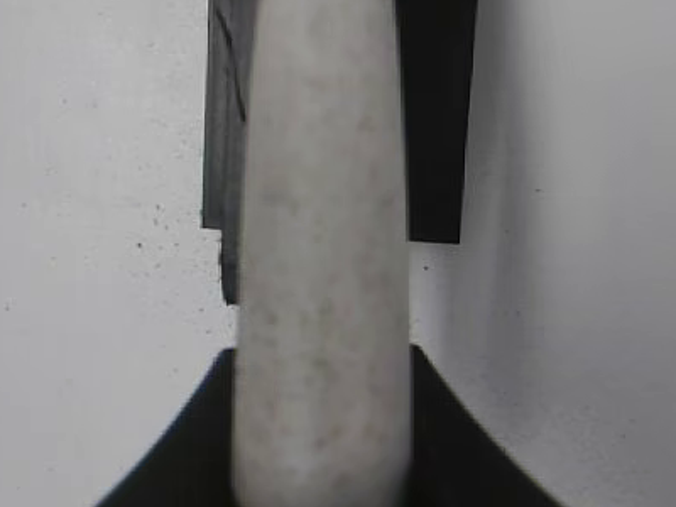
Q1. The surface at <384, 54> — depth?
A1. 8.5 centimeters.

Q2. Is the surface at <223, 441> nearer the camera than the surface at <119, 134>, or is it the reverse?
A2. The surface at <223, 441>.

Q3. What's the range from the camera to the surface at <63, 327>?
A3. 26.3 centimeters.

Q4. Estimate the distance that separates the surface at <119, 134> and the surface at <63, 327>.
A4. 6.4 centimeters.

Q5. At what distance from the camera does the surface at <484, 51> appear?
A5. 24.4 centimeters.

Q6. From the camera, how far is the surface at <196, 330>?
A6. 26.1 centimeters.

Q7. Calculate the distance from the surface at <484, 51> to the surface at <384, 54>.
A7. 16.9 centimeters.

